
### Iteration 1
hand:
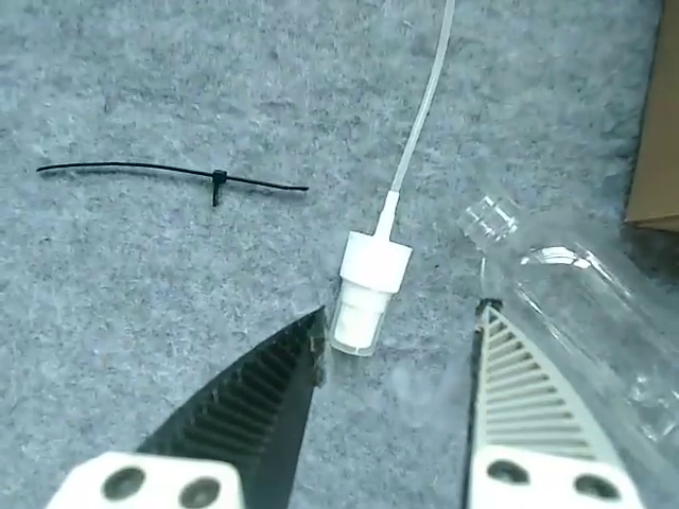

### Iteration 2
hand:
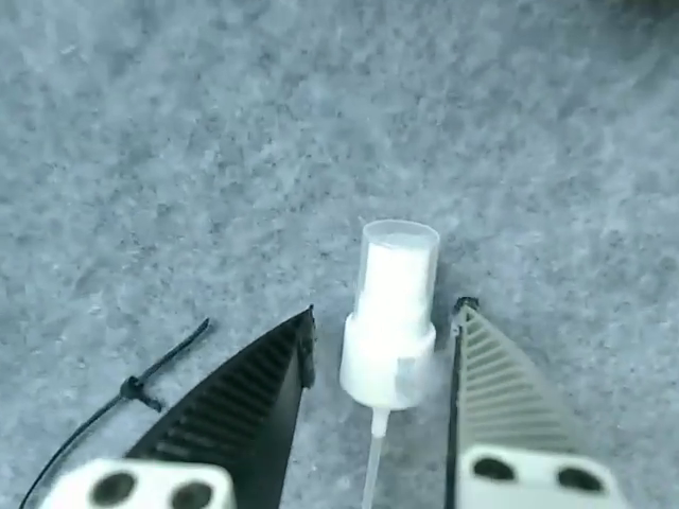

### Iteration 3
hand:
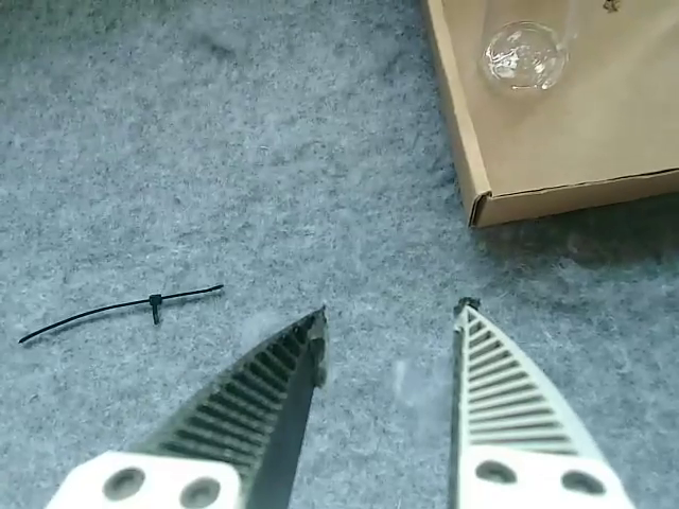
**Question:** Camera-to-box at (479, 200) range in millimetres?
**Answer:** The depth is 174 millimetres.

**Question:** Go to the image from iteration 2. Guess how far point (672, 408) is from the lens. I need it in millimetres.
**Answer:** Close to 131 millimetres.

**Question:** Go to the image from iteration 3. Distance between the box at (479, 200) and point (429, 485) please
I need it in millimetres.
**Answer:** Roughly 112 millimetres.

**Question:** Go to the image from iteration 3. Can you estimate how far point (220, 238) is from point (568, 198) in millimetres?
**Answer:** Close to 151 millimetres.

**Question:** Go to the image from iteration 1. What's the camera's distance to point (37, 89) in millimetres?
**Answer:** Maybe 191 millimetres.

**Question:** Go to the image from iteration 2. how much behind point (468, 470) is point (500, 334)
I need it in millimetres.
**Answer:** Roughly 34 millimetres farther from the camera.

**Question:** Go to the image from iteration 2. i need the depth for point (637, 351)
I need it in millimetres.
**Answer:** Somewhere near 125 millimetres.

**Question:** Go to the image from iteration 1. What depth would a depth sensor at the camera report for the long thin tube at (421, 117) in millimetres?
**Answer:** Approximately 177 millimetres.

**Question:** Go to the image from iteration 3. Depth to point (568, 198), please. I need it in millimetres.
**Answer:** 177 millimetres.

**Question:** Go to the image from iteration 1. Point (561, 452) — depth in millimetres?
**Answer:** Roughly 80 millimetres.

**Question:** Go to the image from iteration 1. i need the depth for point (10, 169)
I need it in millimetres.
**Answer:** It's roughly 193 millimetres from the lens.

